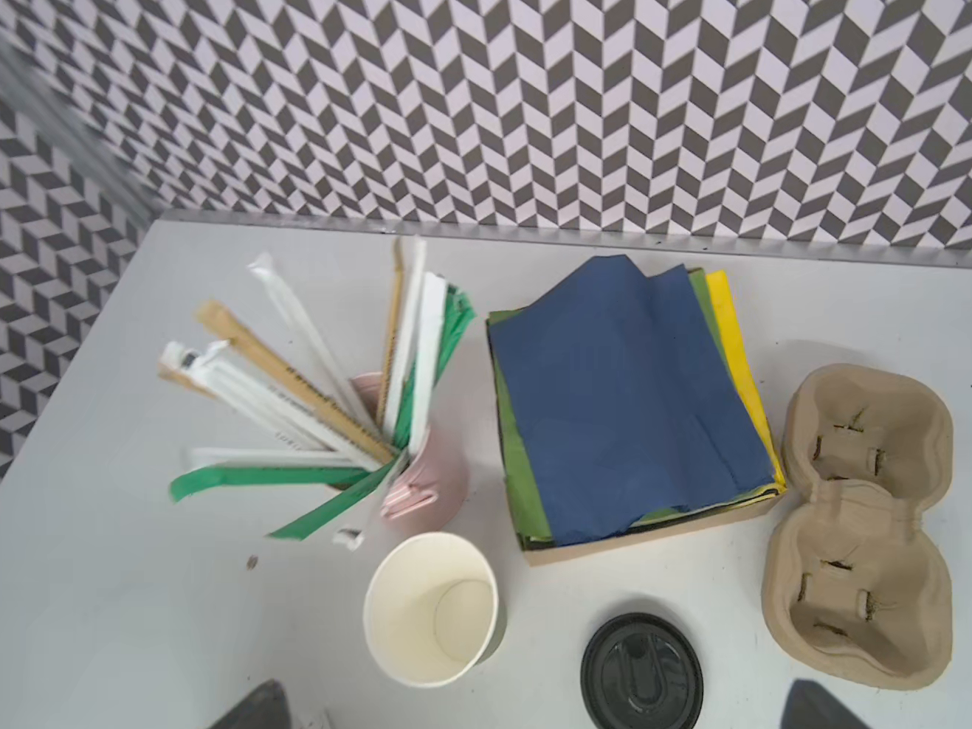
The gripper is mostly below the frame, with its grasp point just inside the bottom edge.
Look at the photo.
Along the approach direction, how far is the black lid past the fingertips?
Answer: Approximately 18.7 cm
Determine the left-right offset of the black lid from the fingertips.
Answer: Right 9.5 cm
